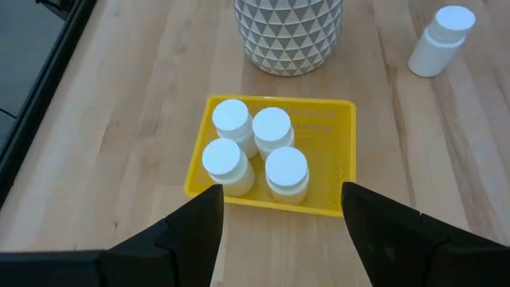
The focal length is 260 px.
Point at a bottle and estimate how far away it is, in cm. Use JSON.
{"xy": [443, 37], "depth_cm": 26.5}
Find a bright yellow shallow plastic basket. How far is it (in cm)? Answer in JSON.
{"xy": [323, 118], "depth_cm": 27.5}
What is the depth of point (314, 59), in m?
0.319
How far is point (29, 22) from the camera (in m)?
2.012
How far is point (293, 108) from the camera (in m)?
0.270
